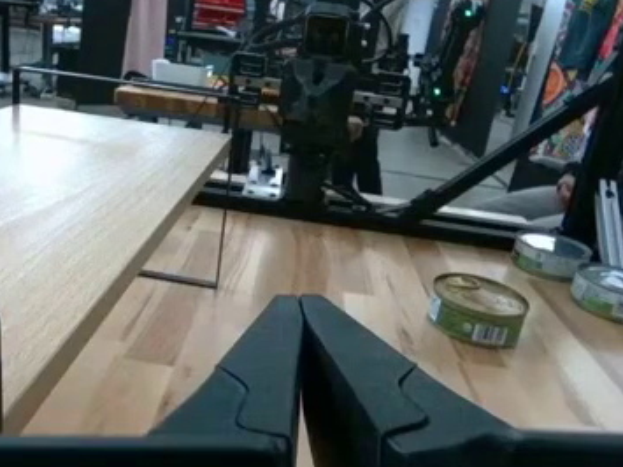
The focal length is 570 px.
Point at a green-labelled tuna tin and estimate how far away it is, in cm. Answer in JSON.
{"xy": [479, 309], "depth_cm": 49.4}
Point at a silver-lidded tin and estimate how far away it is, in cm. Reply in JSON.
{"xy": [550, 255], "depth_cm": 67.2}
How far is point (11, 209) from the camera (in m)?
0.28
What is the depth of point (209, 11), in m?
3.56
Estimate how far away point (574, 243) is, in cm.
70.0
